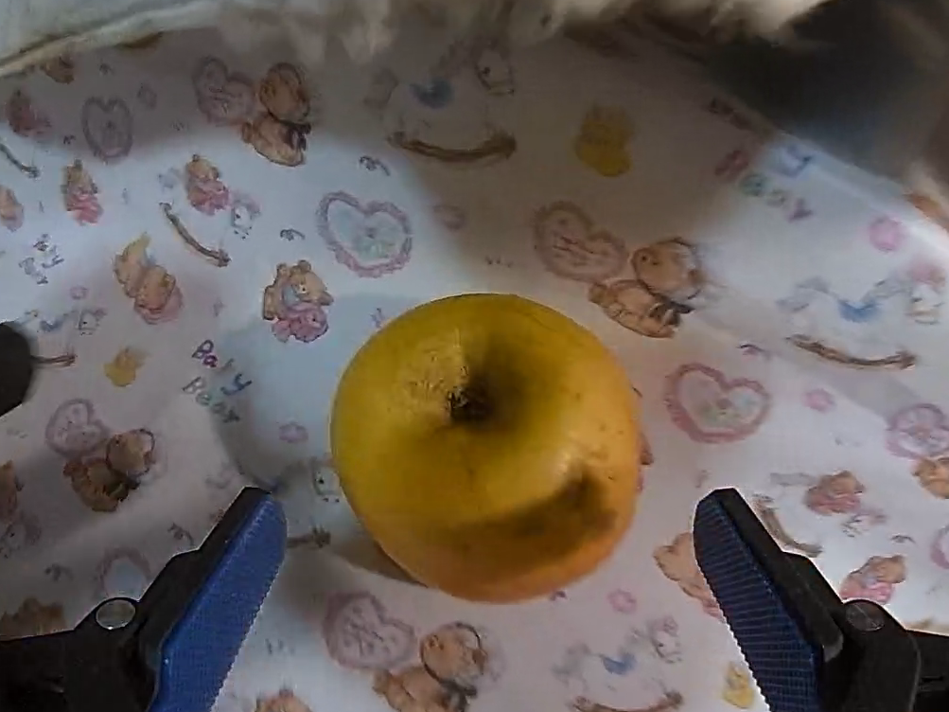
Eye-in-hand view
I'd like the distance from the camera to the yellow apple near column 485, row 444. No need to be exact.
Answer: 13 centimetres
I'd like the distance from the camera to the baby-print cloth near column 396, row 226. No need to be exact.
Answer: 19 centimetres
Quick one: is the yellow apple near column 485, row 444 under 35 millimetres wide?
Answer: no
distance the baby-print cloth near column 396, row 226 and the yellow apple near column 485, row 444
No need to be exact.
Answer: 9 centimetres
